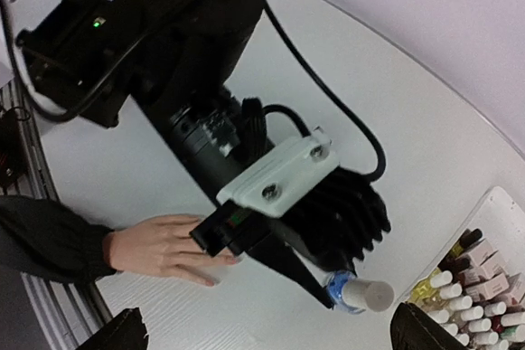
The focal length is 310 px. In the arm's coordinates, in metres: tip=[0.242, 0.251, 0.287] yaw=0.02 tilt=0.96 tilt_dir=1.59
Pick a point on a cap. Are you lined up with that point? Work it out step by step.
Cap: at (443, 279)
Spot straight below the gripper: (270, 327)
Offset right in the picture ≈ 0.204 m
Offset up in the picture ≈ 0.036 m
Picture right, in the arm's axes = (cos(yaw), sin(yaw)) = (cos(0.02), sin(0.02)) = (1.000, 0.020)
Picture up, in the arm's axes = (-sin(yaw), cos(yaw)) = (-0.020, 1.000)
Move = offset right × picture right + offset up × picture up = 0.204 × (1.000, 0.020) + 0.036 × (-0.020, 1.000) = (0.203, 0.040) m
Goal = tip + move = (0.242, 0.251) + (0.203, 0.040) = (0.445, 0.291) m
Length of the move = √(0.203² + 0.040²) = 0.207 m
Lined up (within 0.02 m)? 0.207 ≥ 0.02, so no
